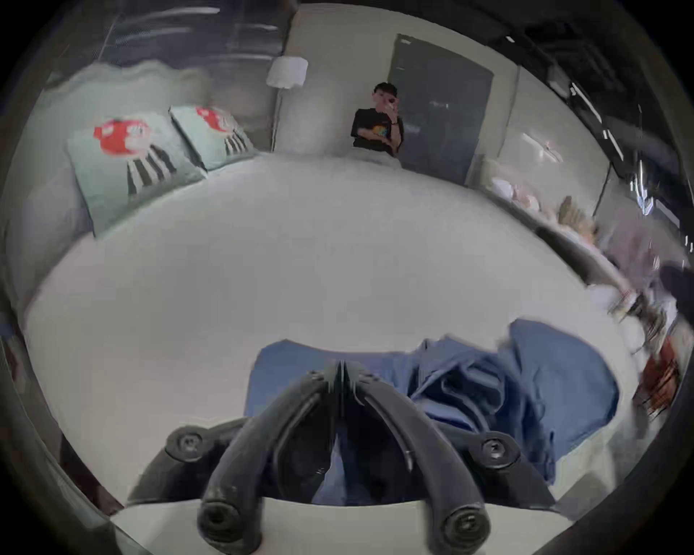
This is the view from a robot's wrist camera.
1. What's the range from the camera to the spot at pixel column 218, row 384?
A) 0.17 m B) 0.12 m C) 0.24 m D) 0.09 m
B)
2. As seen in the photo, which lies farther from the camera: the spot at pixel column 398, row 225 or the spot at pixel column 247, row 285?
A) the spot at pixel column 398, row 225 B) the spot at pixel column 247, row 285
A)
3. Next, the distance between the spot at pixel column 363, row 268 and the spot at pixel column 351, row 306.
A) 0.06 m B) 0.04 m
A)
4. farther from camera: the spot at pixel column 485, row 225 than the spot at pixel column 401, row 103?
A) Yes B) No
B)
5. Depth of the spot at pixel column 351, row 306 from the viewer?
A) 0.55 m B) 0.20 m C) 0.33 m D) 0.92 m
B)
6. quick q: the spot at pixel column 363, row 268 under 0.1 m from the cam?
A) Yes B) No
B)
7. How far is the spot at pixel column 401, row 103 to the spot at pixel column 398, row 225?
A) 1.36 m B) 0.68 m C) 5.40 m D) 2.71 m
D)
